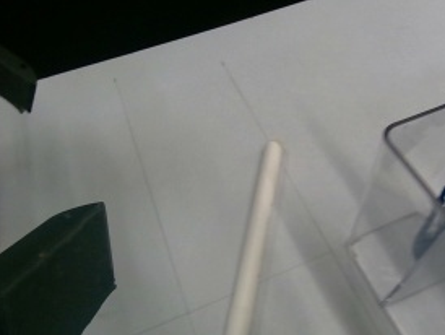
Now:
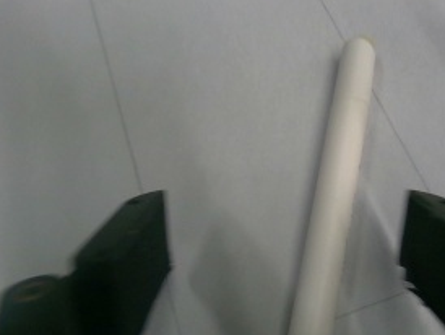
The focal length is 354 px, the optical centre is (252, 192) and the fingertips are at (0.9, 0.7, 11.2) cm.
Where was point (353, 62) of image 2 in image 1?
[268, 153]
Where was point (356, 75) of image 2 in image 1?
[269, 160]
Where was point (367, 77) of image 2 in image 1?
[276, 160]
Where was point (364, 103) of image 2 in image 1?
[274, 173]
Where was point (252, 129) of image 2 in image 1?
[218, 190]
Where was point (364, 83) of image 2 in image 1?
[274, 164]
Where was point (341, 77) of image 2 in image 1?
[263, 161]
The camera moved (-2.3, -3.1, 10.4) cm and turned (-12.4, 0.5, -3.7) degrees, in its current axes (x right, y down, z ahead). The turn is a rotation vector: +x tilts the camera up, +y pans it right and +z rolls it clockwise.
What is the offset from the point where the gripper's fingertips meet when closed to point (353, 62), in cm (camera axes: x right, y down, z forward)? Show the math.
Same point in image 1: (268, 153)
Lens distortion: small
With the camera's turn undone = (268, 153) rotated by (12.4, -0.5, 3.7) degrees = (271, 73)
Parallax in x = 271 - 353 = -82 px
Pixels from centre = 271 - 252 = 19 px
Depth = (focal length * move right - pixels from centre * move ahead) / parallax = (354 * (-2.3) - 19 * 10.4) / (-82) = (-814.2 - 197.6) / (-82) = -1011.8 / (-82) = 12.3 cm
Right of the camera = (x - centre x) * depth / focal length = (353 - 252) * 12.3 / 354 = 3.5 cm
Down from the camera = (y - centre y) * depth / focal length = (62 - 192) * 12.3 / 354 = -4.5 cm
From the fingertips = (right, down, depth) - fingertips = (3.5, -4.5, 12.3) - (0.9, 0.7, 11.2) = (2.6, -5.2, 1.1) cm
If I closed now, would that point be between the fingertips? no
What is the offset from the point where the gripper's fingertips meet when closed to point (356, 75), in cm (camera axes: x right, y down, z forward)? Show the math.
Same point in image 1: (269, 160)
Lens distortion: small
With the camera's turn undone = (269, 160) rotated by (12.4, -0.5, 3.7) degrees = (271, 81)
Parallax in x = 271 - 356 = -85 px
Pixels from centre = 271 - 252 = 19 px
Depth = (focal length * move right - pixels from centre * move ahead) / parallax = (354 * (-2.3) - 19 * 10.4) / (-85) = (-814.2 - 197.6) / (-85) = -1011.8 / (-85) = 11.9 cm
Right of the camera = (x - centre x) * depth / focal length = (356 - 252) * 11.9 / 354 = 3.5 cm
Down from the camera = (y - centre y) * depth / focal length = (75 - 192) * 11.9 / 354 = -3.9 cm
From the fingertips = (right, down, depth) - fingertips = (3.5, -3.9, 11.9) - (0.9, 0.7, 11.2) = (2.6, -4.6, 0.7) cm
If I closed now, would that point be between the fingertips? no
